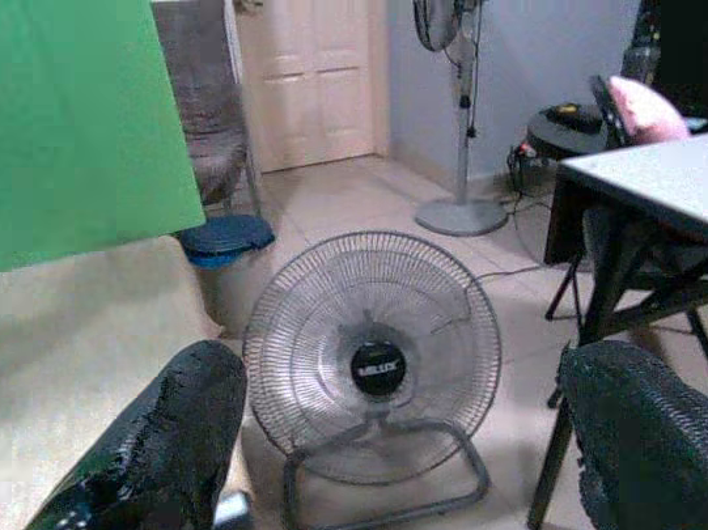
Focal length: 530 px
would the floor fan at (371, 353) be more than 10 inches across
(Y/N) Y
